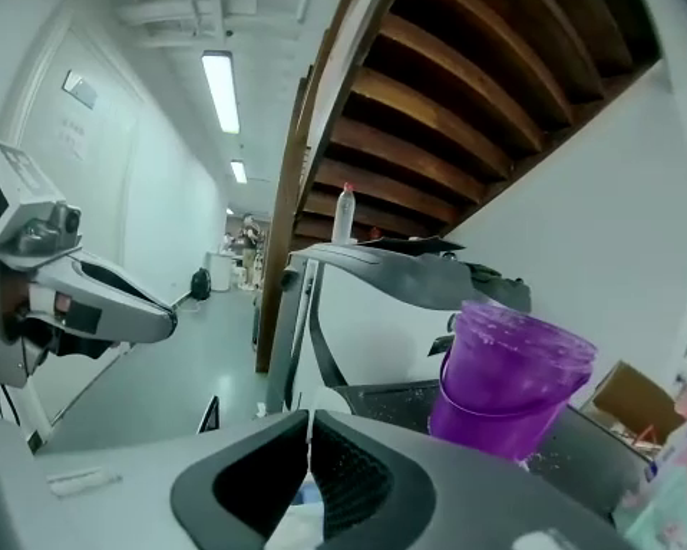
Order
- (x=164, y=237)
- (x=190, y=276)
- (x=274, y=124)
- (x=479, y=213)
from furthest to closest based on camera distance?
(x=190, y=276)
(x=274, y=124)
(x=164, y=237)
(x=479, y=213)

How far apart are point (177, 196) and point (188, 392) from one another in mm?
2304

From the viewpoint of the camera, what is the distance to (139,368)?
3.821 feet

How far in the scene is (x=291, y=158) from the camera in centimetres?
141.3

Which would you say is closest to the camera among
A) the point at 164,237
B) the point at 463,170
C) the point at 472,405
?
the point at 472,405

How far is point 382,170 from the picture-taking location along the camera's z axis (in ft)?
4.37

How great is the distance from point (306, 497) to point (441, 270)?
52.4cm

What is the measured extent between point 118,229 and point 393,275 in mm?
1967

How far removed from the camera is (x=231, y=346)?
74.71 inches

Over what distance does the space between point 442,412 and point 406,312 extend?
280 mm

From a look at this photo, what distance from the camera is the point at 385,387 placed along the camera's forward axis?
0.32 m

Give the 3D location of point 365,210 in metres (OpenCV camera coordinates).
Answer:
(0.164, -0.485, 1.632)

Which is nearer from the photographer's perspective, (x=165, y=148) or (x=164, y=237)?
(x=165, y=148)

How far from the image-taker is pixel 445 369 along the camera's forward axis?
0.25 meters

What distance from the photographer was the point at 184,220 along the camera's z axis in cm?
252.3

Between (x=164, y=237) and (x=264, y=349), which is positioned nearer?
(x=264, y=349)

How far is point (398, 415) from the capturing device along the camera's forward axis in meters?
0.25

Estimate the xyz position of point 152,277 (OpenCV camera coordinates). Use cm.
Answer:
(-202.4, -2.9, 181.6)

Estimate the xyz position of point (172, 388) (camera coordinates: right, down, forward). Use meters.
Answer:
(-1.183, 0.770, 1.105)

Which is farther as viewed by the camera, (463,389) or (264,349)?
(264,349)

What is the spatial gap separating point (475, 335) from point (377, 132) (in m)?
1.24

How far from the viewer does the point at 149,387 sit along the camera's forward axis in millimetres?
1032

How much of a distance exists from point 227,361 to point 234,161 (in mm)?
2979
